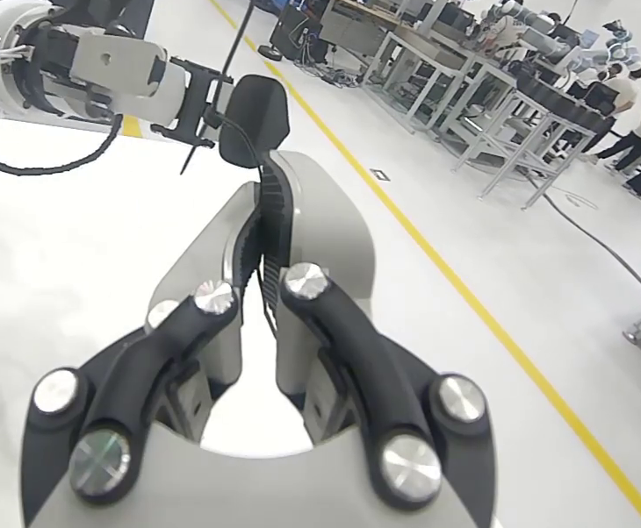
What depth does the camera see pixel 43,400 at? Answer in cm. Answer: Estimated at 6.8cm.
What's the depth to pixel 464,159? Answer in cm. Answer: Looks like 384.4cm.
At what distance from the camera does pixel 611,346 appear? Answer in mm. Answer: Around 2771mm.
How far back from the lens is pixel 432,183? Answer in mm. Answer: Looks like 3416mm.
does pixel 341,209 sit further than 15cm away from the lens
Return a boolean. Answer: false
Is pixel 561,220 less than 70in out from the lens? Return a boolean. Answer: false
